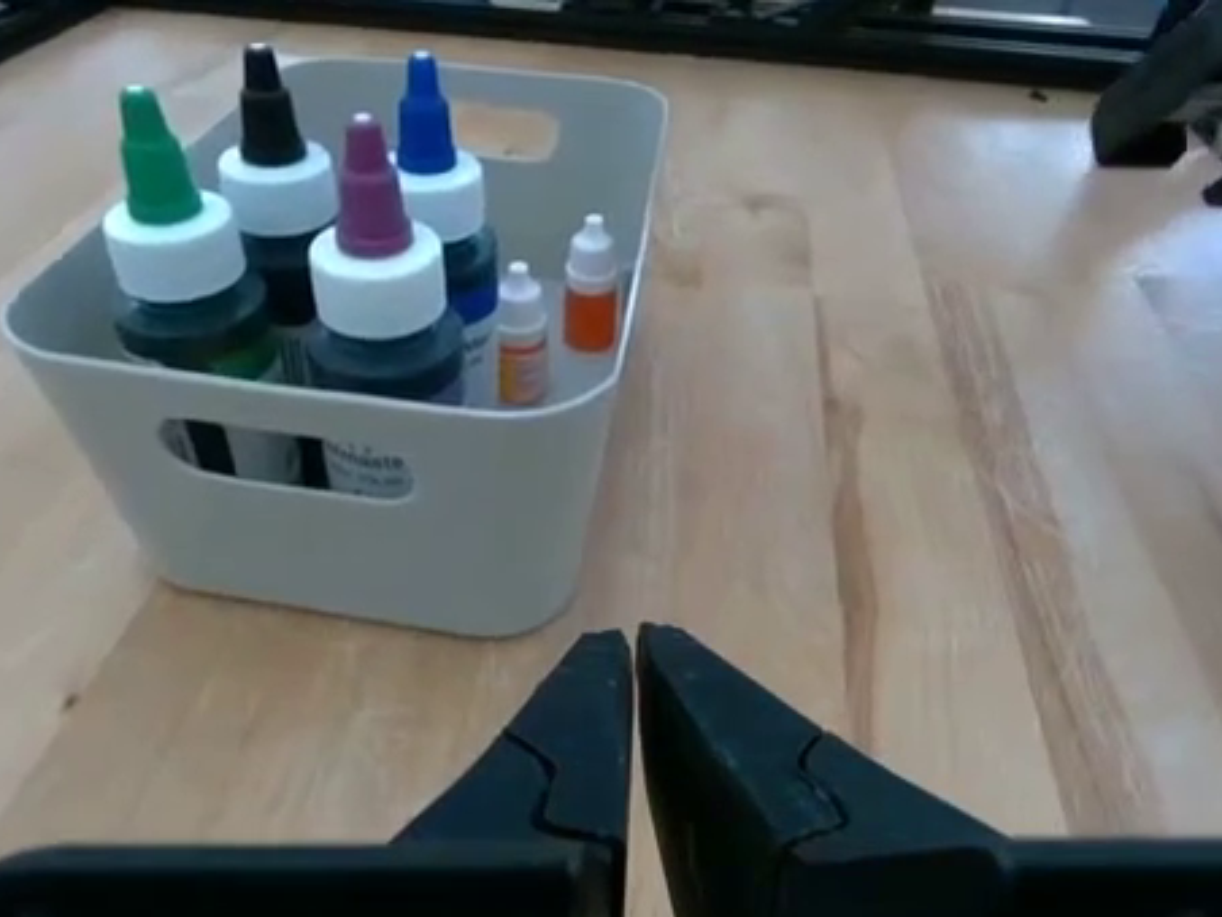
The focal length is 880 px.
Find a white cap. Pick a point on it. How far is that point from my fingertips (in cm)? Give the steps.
Where the fingertips would meet: pixel (626, 650), depth: about 11.0 cm
White cap: pixel (179, 266), depth: about 18.4 cm
Ahead = object depth - fingertip depth = 18.4 - 11.0 = 7.4 cm
Right of the fingertips: about -8.7 cm
Down from the fingertips: about -6.8 cm
Straight-line distance = sqrt(ahead^2 + right^2 + down^2) = sqrt(7.4^2 + (-8.7)^2 + (-6.8)^2) = 13.3 cm
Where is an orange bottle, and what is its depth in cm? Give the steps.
Position in the image: (588, 301)
Edges: (590, 215), (590, 353)
Size in pixels = 353 - 215 = 138 px
Real size: about 4.9 cm
Distance = focal length * real size / size in pixels = 880 * 4.9 / 138 = 31.2 cm
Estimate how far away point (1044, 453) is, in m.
0.293
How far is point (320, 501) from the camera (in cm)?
20.0
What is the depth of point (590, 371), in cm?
31.2
